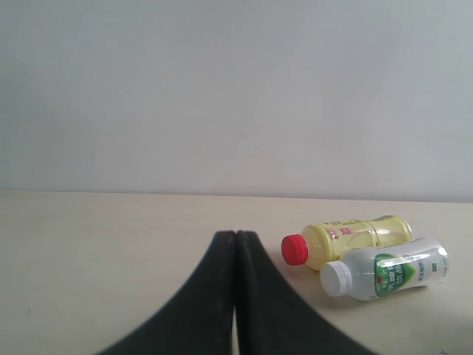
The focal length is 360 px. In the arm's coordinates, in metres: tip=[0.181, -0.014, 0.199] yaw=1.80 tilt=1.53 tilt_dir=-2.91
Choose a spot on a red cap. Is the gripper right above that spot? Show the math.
Red cap: at (294, 249)
Spot straight below the gripper: below the image
Gap right in the image ≈ 0.097 m
Gap up in the image ≈ 0.309 m
Image right, in the arm's axes = (cos(yaw), sin(yaw)) = (cos(1.80), sin(1.80)) = (-0.227, 0.974)
Image up, in the arm's axes = (-sin(yaw), cos(yaw)) = (-0.974, -0.227)
Move = gap right · image right + gap up · image up = 0.097 · (-0.227, 0.974) + 0.309 · (-0.974, -0.227) = (-0.323, 0.024) m
New position = tip + move = (0.181, -0.014) + (-0.323, 0.024) = (-0.142, 0.010) m
Distance to move = √((-0.323)² + 0.024²) = 0.324 m
Lined up (within 0.02 m)? 0.324 ≥ 0.02, so no
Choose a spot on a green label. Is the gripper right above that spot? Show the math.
Green label: at (393, 274)
Spot straight below the gripper: below the image
Gap right in the image ≈ 0.209 m
Gap up in the image ≈ 0.260 m
Image right, in the arm's axes = (cos(yaw), sin(yaw)) = (cos(1.80), sin(1.80)) = (-0.227, 0.974)
Image up, in the arm's axes = (-sin(yaw), cos(yaw)) = (-0.974, -0.227)
Move = gap right · image right + gap up · image up = 0.209 · (-0.227, 0.974) + 0.260 · (-0.974, -0.227) = (-0.301, 0.145) m
New position = tip + move = (0.181, -0.014) + (-0.301, 0.145) = (-0.120, 0.131) m
Distance to move = √((-0.301)² + 0.145²) = 0.334 m
Lined up (within 0.02 m)? 0.334 ≥ 0.02, so no
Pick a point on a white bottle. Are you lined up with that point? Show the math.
White bottle: at (366, 274)
Spot straight below the gripper: below the image
Gap right in the image ≈ 0.173 m
Gap up in the image ≈ 0.252 m
Image right, in the arm's axes = (cos(yaw), sin(yaw)) = (cos(1.80), sin(1.80)) = (-0.227, 0.974)
Image up, in the arm's axes = (-sin(yaw), cos(yaw)) = (-0.974, -0.227)
Move = gap right · image right + gap up · image up = 0.173 · (-0.227, 0.974) + 0.252 · (-0.974, -0.227) = (-0.285, 0.111) m
New position = tip + move = (0.181, -0.014) + (-0.285, 0.111) = (-0.104, 0.097) m
Distance to move = √((-0.285)² + 0.111²) = 0.306 m
Lined up (within 0.02 m)? 0.306 ≥ 0.02, so no
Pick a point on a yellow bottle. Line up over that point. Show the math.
Yellow bottle: at (321, 244)
Spot straight below the gripper: below the image
Gap right in the image ≈ 0.131 m
Gap up in the image ≈ 0.310 m
Image right, in the arm's axes = (cos(yaw), sin(yaw)) = (cos(1.80), sin(1.80)) = (-0.227, 0.974)
Image up, in the arm's axes = (-sin(yaw), cos(yaw)) = (-0.974, -0.227)
Move = gap right · image right + gap up · image up = 0.131 · (-0.227, 0.974) + 0.310 · (-0.974, -0.227) = (-0.332, 0.057) m
New position = tip + move = (0.181, -0.014) + (-0.332, 0.057) = (-0.151, 0.043) m
Distance to move = √((-0.332)² + 0.057²) = 0.337 m
Lined up already (within 0.02 m)? 0.337 ≥ 0.02, so no
